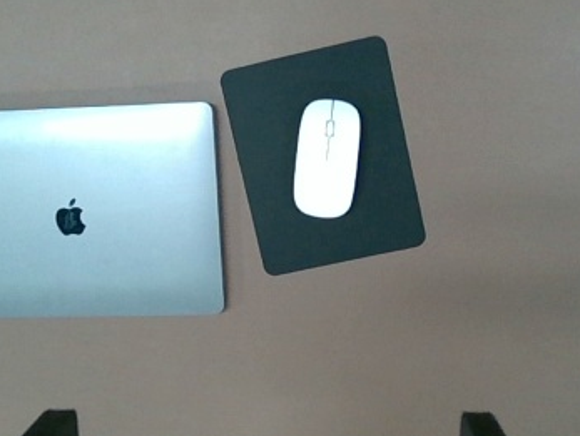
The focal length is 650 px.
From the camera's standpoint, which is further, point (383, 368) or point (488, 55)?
point (383, 368)

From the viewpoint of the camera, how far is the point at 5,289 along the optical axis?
674 millimetres

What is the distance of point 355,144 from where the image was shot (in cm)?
61.1

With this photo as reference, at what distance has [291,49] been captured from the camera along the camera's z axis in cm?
62.1

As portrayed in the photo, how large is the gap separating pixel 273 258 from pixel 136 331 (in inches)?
6.43

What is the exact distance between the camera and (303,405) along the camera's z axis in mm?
675

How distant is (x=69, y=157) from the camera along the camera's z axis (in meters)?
0.645

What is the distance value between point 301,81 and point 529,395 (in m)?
0.390

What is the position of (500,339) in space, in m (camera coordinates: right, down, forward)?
(0.212, 0.123, 0.648)

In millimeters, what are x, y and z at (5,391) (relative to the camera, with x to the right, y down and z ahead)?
(-301, 184, 699)

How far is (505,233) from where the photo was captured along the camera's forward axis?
0.631m

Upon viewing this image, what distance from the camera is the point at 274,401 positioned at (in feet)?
2.220

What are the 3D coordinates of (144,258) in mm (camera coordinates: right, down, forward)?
(-145, 40, 654)

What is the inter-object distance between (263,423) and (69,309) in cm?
23.2

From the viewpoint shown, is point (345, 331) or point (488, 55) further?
point (345, 331)

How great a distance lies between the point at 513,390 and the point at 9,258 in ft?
1.742

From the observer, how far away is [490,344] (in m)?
0.650

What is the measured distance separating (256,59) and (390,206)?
0.194 m

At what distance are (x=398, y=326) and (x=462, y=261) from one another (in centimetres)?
9.1

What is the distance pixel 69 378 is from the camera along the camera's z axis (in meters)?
0.691
